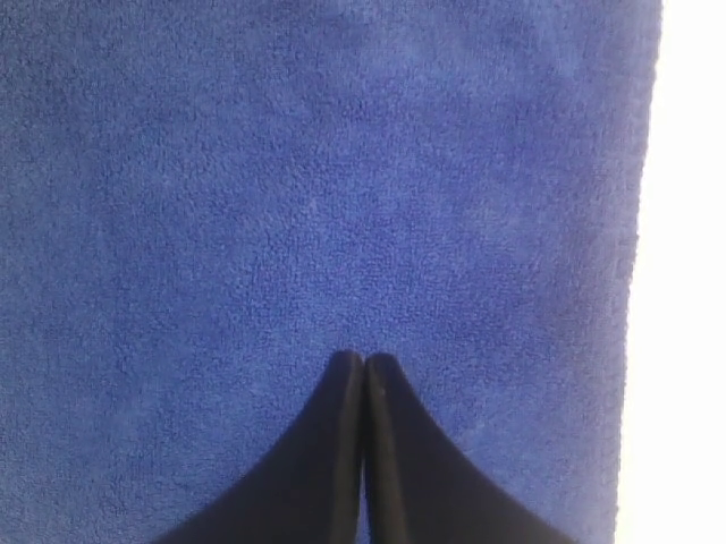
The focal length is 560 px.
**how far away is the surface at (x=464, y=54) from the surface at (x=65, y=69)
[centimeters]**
10.9 centimetres.

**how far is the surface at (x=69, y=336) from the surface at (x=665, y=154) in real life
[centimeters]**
17.4 centimetres.

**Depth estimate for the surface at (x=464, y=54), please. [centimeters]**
14.3 centimetres.

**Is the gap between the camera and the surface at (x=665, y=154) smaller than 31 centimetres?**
Yep.

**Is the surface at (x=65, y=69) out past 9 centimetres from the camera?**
Yep.

